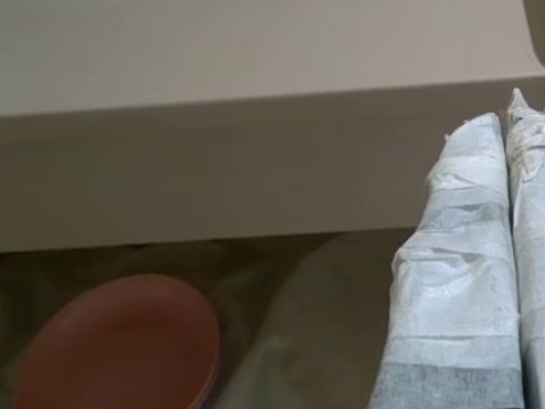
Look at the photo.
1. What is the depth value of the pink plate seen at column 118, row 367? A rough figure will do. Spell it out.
twenty-nine inches
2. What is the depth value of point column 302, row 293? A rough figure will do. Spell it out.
twenty-nine inches
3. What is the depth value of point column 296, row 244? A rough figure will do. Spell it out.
thirty-one inches
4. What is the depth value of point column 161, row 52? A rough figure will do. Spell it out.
fourteen inches
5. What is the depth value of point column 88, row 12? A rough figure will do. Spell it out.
fifteen inches
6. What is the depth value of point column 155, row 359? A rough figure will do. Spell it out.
twenty-nine inches
